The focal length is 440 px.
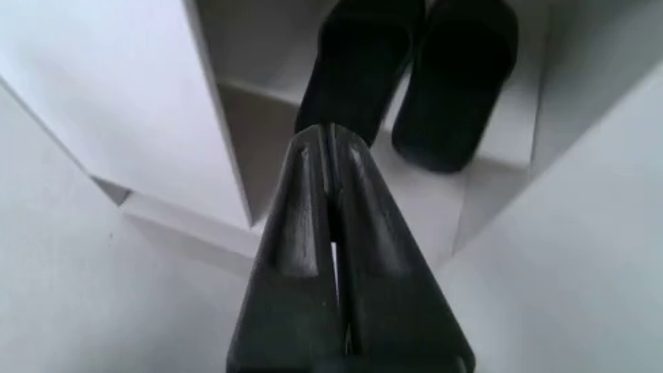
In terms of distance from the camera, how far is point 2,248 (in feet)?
2.31

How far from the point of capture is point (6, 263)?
27.33 inches

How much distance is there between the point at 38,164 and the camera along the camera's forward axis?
776 mm

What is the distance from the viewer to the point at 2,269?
2.261ft

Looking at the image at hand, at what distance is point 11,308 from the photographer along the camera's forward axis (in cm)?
66.2

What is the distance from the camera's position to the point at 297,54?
1.511 feet

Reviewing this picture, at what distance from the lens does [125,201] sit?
749 millimetres

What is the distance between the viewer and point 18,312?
2.161 feet

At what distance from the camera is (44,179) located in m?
0.76
